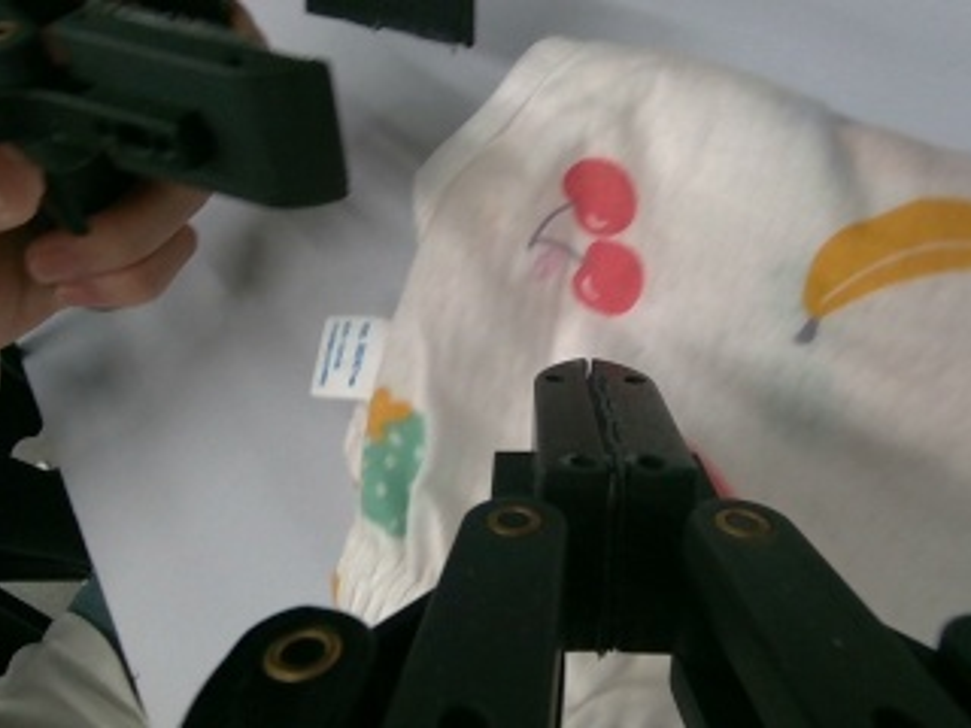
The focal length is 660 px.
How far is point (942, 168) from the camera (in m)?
0.11
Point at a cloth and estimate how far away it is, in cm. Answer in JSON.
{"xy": [851, 365], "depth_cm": 11.3}
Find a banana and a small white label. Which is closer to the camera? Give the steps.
Banana: pixel (966, 241), depth ~ 10.0 cm
Small white label: pixel (347, 353), depth ~ 19.6 cm
Depths: 10.0 < 19.6
Closer to the camera: banana
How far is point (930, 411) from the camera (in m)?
0.11
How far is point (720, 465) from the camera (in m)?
0.13
